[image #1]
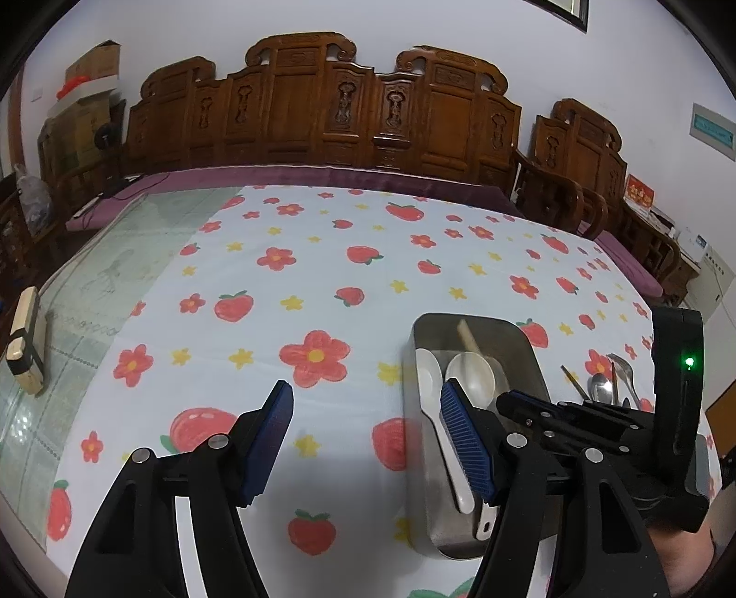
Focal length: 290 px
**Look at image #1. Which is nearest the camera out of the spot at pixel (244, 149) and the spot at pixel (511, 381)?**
the spot at pixel (511, 381)

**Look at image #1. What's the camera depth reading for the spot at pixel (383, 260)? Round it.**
about 42 cm

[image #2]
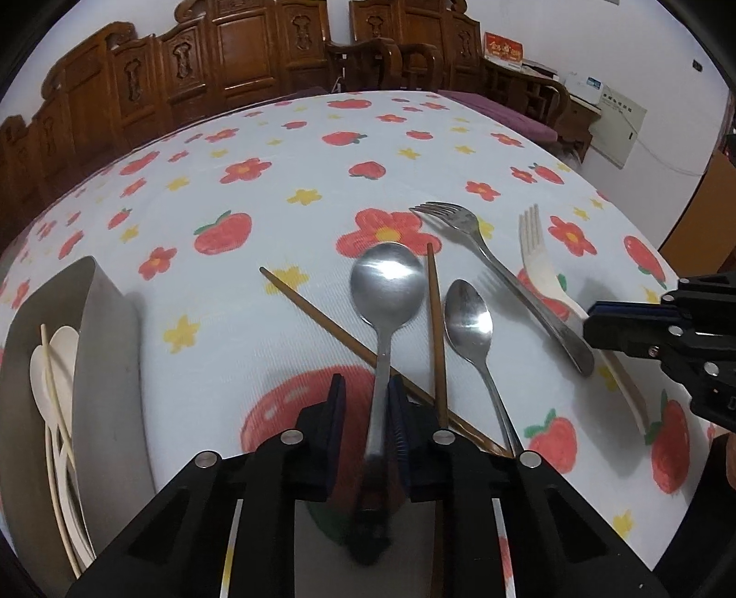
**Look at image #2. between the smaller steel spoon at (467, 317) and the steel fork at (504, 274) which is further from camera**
the steel fork

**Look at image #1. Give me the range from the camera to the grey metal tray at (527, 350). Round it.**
about 25 cm

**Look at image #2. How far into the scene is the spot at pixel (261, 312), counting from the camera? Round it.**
about 15 cm

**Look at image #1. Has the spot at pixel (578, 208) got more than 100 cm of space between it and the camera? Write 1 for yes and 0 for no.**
0

